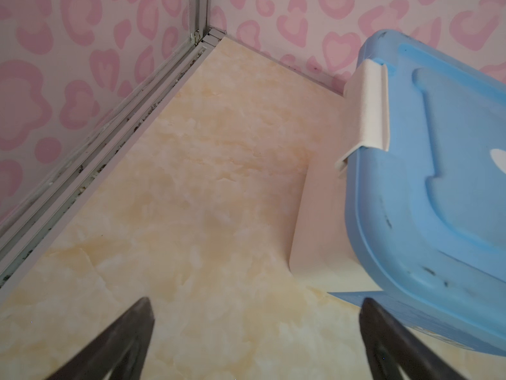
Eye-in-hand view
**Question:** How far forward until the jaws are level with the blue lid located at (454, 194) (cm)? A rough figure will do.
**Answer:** 6 centimetres

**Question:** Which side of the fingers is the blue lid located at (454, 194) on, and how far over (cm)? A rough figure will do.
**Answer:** 13 centimetres right

